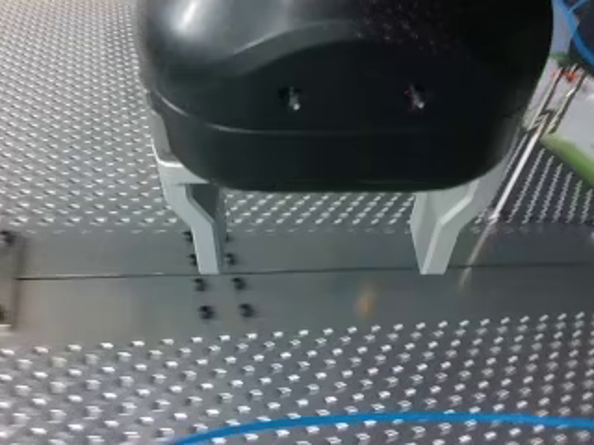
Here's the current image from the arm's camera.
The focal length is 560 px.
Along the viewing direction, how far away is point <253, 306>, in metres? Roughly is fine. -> Depth: 0.43 m.
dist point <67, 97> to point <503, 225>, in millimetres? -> That's roughly 499 mm.
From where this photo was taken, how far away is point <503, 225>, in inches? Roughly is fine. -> Somewhere near 24 in.
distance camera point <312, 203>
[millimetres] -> Approximately 566 mm.
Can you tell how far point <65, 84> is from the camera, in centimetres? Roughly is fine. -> I'd estimate 66 cm.
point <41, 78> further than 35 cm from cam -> yep
